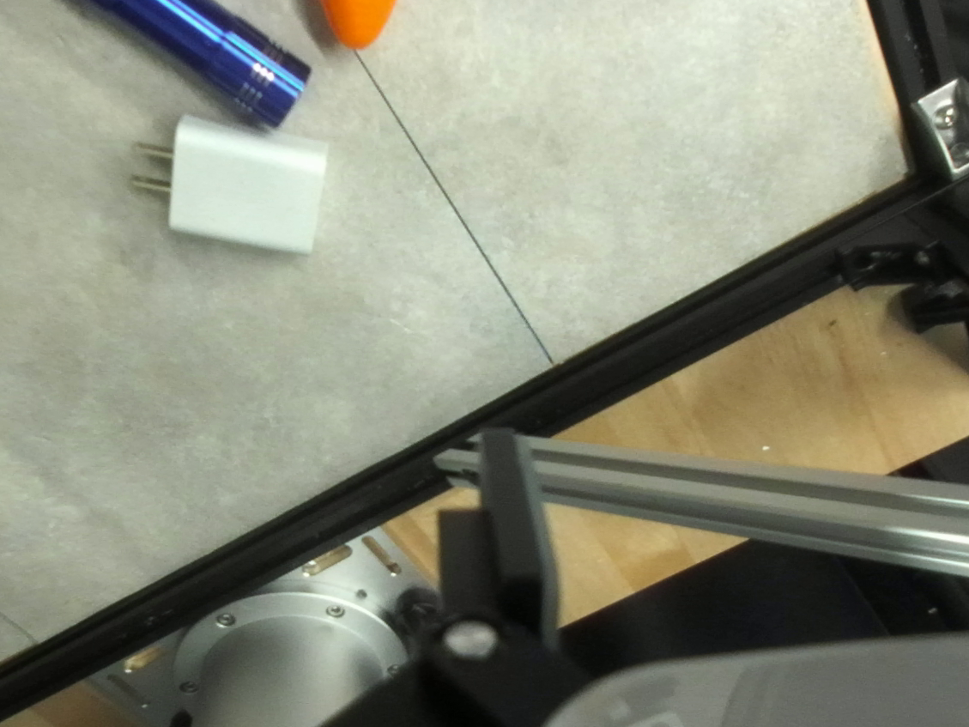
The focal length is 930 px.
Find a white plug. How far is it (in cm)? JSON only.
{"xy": [247, 174], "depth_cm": 32.2}
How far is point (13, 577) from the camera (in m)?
0.45
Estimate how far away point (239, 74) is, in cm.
30.8
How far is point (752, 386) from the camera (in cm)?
42.1
